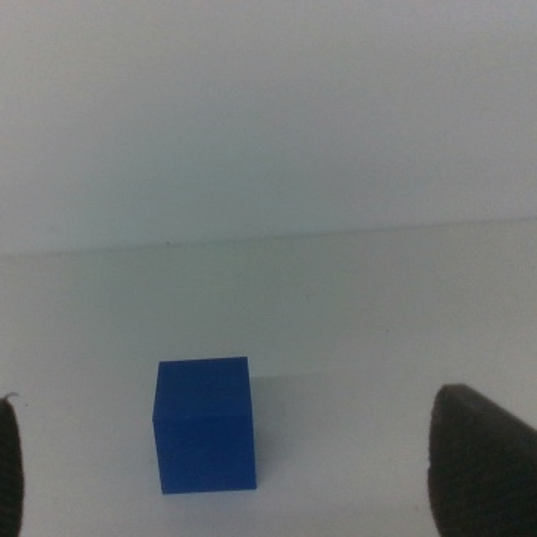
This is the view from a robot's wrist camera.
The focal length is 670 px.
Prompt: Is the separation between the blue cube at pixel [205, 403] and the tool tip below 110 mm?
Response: no

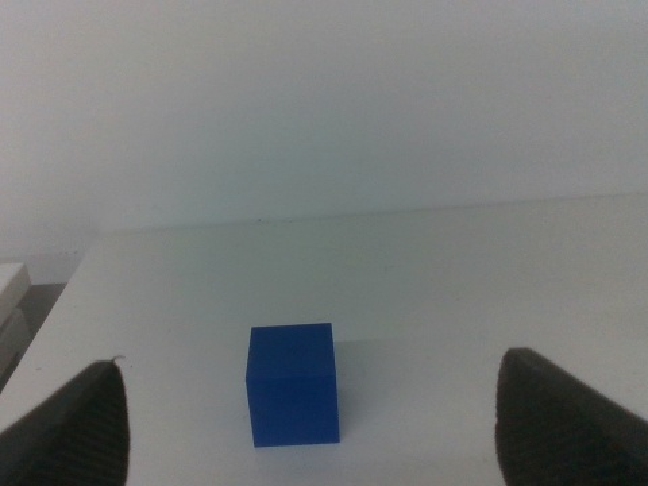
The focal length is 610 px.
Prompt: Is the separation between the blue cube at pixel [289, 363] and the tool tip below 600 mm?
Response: yes

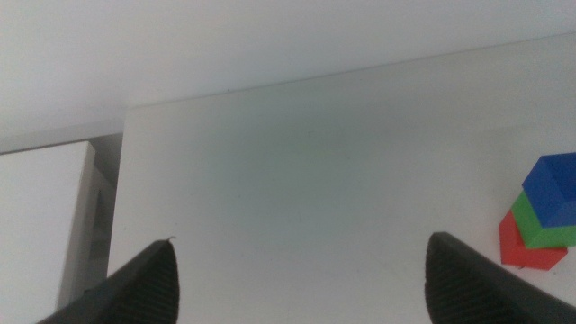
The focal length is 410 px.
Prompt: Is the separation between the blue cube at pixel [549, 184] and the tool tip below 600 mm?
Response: yes

